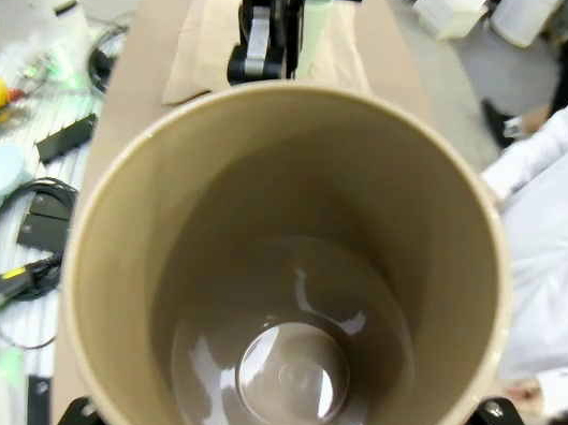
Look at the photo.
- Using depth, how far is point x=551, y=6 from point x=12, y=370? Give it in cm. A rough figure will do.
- It comes to 356 centimeters.
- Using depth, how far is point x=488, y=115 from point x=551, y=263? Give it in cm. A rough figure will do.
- It comes to 185 centimeters.
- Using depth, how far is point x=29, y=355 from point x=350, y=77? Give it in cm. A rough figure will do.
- It comes to 74 centimeters.
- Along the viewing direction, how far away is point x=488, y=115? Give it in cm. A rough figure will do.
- I'd say 207 centimeters.
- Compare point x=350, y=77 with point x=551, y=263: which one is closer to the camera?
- Point x=551, y=263 is closer.
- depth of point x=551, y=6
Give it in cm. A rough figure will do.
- It's 220 centimeters away.
